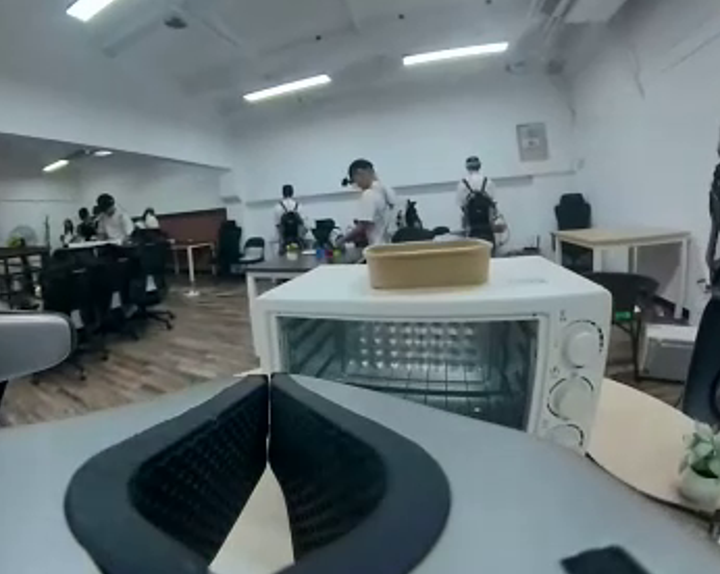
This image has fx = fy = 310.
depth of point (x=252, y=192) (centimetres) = 492
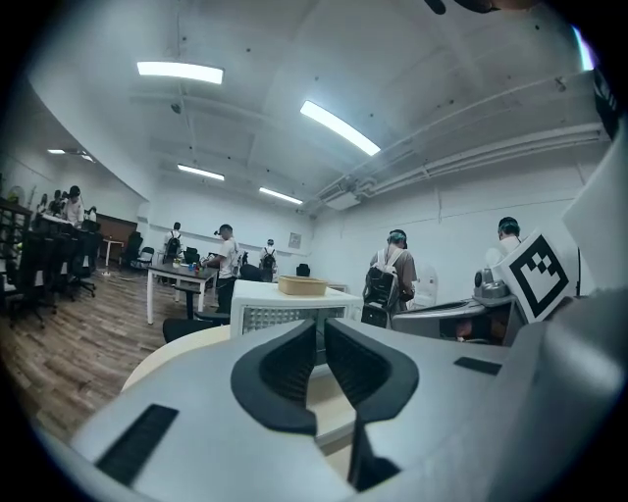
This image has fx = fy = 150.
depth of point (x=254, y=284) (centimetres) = 49
